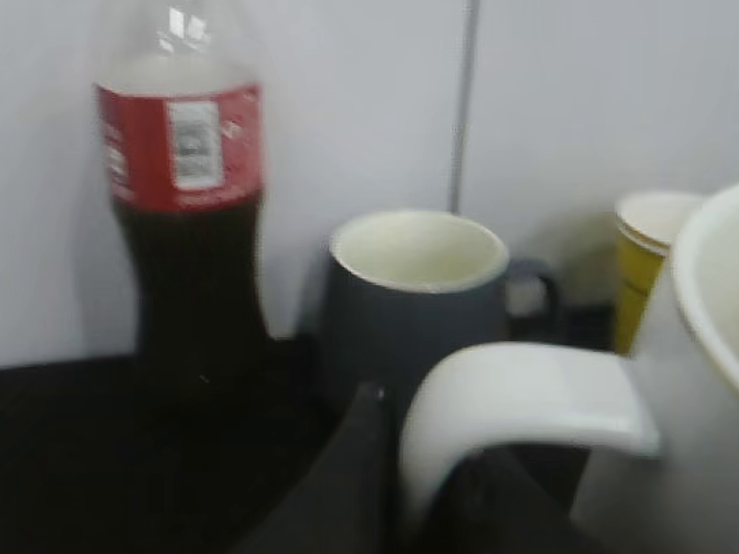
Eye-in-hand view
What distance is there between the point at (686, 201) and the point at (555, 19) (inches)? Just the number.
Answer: 4.7
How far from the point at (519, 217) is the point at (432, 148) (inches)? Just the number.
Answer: 2.7
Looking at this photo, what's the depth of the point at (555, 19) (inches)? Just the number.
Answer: 12.7
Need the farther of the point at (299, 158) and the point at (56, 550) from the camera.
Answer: point at (299, 158)
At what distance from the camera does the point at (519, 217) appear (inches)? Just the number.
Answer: 14.7
